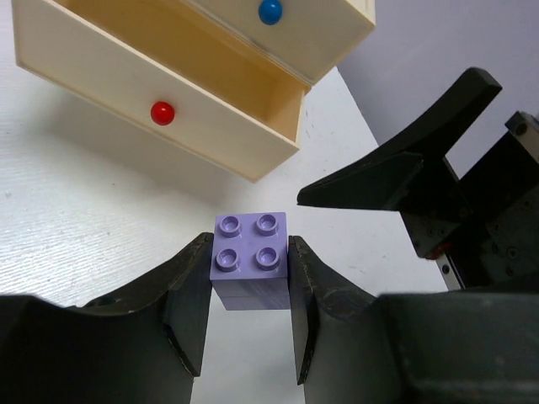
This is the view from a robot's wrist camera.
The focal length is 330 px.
Query: I'm about to grab the red knob. How wide is it?
Result: 1.8 cm
Query: Taking depth into account, what's the distance between the red knob near (162, 113) and the lavender lego near (249, 256)?
Result: 17.8 cm
Query: Estimate the distance between the camera and the red knob.
Result: 26.5 cm
